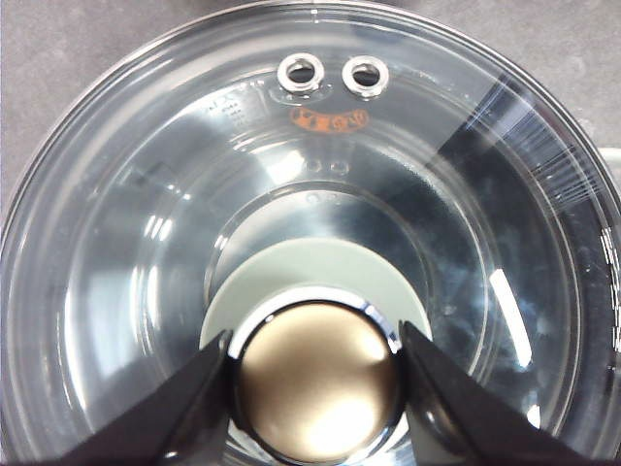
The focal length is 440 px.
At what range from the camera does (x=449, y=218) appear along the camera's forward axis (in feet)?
0.750

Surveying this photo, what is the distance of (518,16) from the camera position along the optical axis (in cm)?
30.3

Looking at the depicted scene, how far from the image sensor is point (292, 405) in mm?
92

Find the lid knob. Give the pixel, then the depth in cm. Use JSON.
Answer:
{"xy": [319, 382], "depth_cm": 9.3}

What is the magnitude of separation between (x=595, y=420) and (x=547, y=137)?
106mm

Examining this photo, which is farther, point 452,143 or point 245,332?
point 452,143

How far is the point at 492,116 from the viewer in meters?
0.173

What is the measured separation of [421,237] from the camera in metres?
0.251

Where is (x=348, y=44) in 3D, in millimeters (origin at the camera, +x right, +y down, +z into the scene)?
(10, -72, 170)

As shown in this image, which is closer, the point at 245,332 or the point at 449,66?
the point at 245,332

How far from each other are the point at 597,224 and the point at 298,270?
0.390 feet

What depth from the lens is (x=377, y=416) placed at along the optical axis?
92mm

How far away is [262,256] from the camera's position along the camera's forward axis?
0.397 feet

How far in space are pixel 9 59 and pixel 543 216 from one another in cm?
35.2

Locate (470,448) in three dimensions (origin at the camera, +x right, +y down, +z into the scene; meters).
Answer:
(0.022, 0.032, 0.065)

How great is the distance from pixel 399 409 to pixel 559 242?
0.114 m

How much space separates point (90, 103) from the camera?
15.8 cm

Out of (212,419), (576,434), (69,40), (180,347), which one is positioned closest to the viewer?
(212,419)
